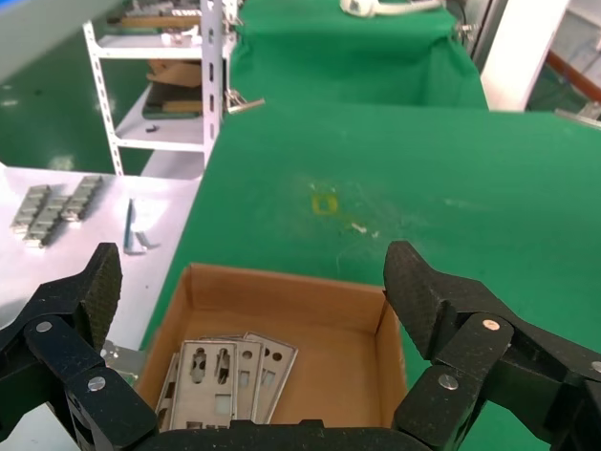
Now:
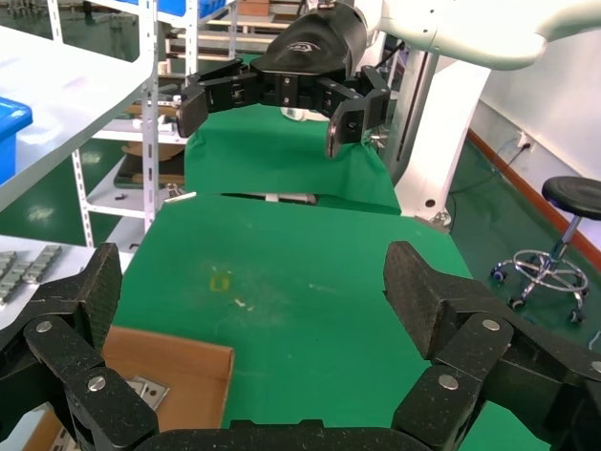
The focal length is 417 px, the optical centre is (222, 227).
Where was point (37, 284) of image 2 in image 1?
[80, 221]
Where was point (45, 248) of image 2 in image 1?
[83, 180]
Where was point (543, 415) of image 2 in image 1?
on the gripper
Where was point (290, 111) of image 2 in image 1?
[355, 3]
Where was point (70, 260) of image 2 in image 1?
[113, 192]
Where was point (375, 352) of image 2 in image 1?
[568, 286]
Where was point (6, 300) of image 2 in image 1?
[45, 242]
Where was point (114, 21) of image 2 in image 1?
out of view
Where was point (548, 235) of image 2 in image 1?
out of view
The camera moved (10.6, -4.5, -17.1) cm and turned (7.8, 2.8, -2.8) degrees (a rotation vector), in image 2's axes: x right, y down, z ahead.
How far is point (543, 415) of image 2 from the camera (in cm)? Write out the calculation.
Same point in image 1: it moves with the camera, so can't triangulate
Depth by eye: about 9.8 cm
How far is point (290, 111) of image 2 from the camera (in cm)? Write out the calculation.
Same point in image 1: (355, 3)
Lens distortion: small
Without the rotation = (355, 3) rotated by (-7.8, -2.8, 2.8) degrees = (334, 80)
Parallax in x = 334 - 290 = 44 px
Pixels from centre = 334 - 222 = 112 px
Depth = (focal length * move right - pixels from centre * move ahead) / parallax = (417 * 10.6 - 112 * (-17.1)) / 44 = (4420.2 - (-1915.2)) / 44 = 6335.4 / 44 = 144.0 cm
